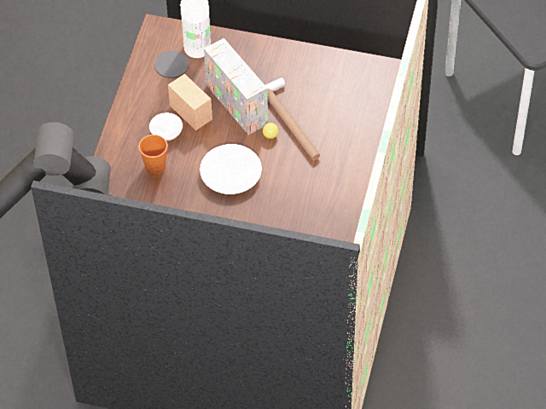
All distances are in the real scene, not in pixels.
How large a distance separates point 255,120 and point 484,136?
3.862ft

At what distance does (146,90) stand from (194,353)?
74.7 centimetres

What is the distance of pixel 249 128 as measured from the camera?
502.0 centimetres

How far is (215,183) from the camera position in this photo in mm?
4941

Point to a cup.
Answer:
(153,153)

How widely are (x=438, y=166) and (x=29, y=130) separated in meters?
1.325

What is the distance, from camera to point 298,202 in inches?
193.45

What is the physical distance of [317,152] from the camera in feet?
16.328

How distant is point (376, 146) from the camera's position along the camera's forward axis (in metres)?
5.016

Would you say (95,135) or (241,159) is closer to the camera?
(241,159)

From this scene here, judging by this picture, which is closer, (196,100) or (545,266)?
(196,100)

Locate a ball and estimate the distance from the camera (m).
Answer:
(270, 130), 5.002 m

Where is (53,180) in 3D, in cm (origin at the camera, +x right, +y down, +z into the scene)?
(-69.7, -7.7, 586.2)

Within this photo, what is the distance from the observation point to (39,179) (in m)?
4.669

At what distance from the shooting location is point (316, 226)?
15.975 feet

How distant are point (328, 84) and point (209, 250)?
802 millimetres

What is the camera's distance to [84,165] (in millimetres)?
4699

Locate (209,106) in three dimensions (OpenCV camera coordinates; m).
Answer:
(-0.173, -0.266, 5.021)

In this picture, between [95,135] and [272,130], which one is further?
[95,135]
